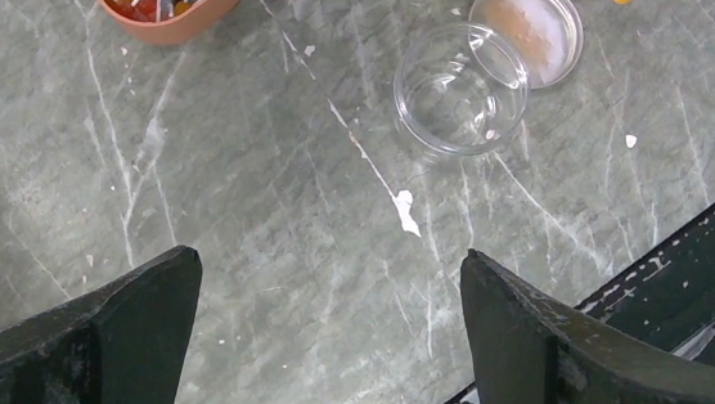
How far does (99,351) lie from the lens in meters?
0.090

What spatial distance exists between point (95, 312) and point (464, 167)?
32.6 cm

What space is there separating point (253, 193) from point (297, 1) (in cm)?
14.2

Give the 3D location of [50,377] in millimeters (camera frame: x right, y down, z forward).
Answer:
(-42, 24, 76)

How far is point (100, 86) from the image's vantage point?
1.233ft

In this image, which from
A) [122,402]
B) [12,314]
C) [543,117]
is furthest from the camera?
[543,117]

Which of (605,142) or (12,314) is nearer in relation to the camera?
(12,314)

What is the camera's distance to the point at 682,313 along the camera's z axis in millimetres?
397

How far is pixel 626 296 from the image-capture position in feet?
1.296

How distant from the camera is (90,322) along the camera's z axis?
90 millimetres

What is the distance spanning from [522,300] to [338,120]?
299mm

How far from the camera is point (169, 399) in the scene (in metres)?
0.126

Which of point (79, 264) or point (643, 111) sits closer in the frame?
point (79, 264)

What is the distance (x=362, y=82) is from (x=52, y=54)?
8.46 inches

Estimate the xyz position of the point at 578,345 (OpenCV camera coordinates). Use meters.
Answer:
(0.033, 0.021, 0.083)

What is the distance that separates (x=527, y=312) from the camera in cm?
9.8

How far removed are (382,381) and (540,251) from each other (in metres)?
0.142

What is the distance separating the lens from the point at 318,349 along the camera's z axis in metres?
0.372

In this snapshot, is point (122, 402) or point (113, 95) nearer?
point (122, 402)

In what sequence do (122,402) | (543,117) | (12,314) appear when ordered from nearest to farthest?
(122,402) → (12,314) → (543,117)

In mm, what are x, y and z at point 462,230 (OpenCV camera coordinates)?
(73, 20, 389)

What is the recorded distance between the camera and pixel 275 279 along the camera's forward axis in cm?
37.4

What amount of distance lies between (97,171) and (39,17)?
4.60 inches
